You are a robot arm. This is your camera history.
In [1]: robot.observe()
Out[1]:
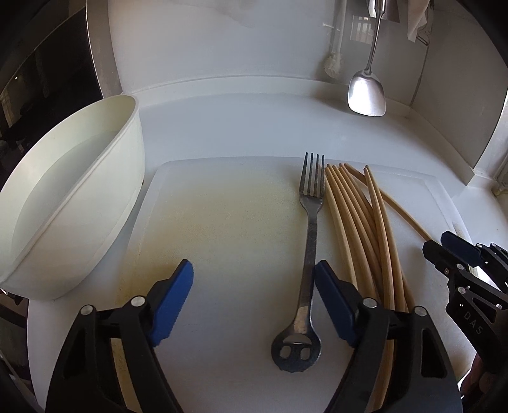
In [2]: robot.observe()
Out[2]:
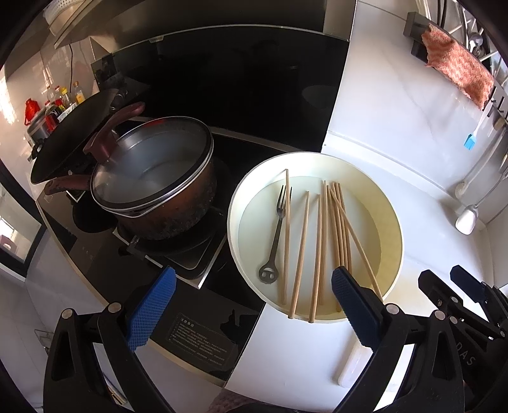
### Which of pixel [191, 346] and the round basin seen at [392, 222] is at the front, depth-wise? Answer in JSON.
{"result": "pixel [191, 346]"}

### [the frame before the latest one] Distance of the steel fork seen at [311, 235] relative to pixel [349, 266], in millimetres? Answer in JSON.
{"result_mm": 36}

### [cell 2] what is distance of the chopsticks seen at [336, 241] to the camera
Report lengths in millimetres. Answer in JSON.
{"result_mm": 303}

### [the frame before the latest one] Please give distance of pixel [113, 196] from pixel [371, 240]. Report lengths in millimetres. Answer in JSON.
{"result_mm": 197}

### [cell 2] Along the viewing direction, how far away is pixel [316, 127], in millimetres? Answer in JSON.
{"result_mm": 378}

